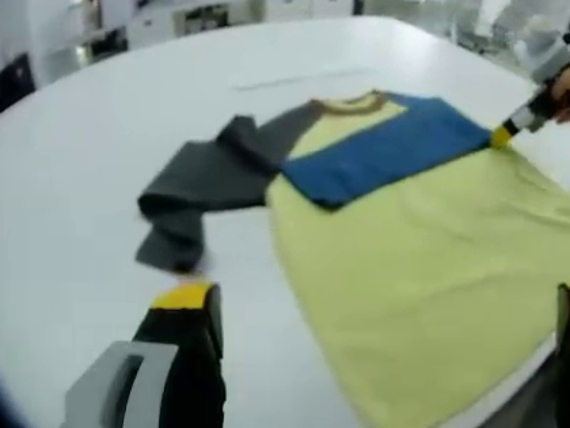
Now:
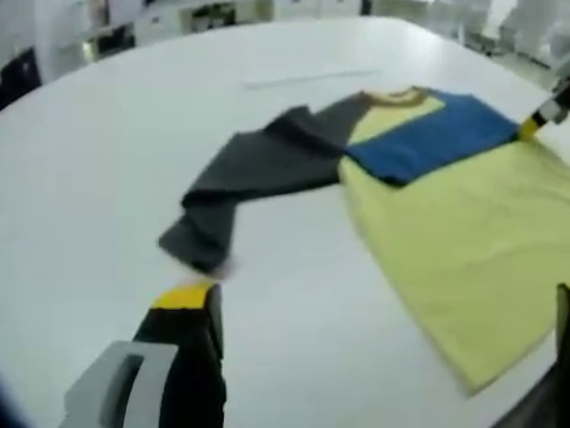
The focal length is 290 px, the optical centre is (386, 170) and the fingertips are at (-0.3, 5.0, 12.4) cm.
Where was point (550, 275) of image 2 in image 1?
[516, 310]
